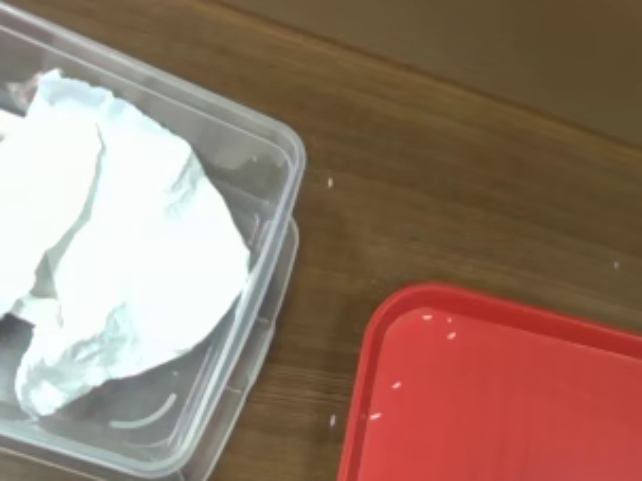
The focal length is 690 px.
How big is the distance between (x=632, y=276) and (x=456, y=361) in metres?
0.165

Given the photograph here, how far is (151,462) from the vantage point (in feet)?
1.279

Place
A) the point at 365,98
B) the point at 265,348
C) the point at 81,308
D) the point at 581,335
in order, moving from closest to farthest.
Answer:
the point at 81,308
the point at 265,348
the point at 581,335
the point at 365,98

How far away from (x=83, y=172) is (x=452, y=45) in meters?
0.256

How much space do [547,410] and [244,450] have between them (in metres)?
0.202

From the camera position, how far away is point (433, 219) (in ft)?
1.584

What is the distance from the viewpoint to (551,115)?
1.730 ft

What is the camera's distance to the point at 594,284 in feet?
1.607

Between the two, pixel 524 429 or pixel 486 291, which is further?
pixel 486 291

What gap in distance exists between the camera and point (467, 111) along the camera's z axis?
0.519 m

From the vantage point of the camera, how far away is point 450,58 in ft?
1.622

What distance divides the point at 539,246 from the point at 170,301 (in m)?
0.262

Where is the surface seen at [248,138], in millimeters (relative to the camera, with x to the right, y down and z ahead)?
(-37, -54, 378)

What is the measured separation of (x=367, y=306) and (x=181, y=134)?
0.158 m

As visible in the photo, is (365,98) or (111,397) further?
(365,98)

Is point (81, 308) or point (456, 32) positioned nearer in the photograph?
point (81, 308)

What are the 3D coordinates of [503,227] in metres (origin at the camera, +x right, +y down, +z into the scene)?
(0.133, -0.009, 0.491)

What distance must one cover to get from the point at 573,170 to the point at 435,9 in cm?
16.8

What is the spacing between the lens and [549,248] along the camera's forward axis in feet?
1.616

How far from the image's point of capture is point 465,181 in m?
0.498

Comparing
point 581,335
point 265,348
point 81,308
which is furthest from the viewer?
point 581,335

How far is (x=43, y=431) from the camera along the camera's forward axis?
0.387m

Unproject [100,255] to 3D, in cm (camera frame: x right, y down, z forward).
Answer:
(-12.2, 0.9, 40.4)
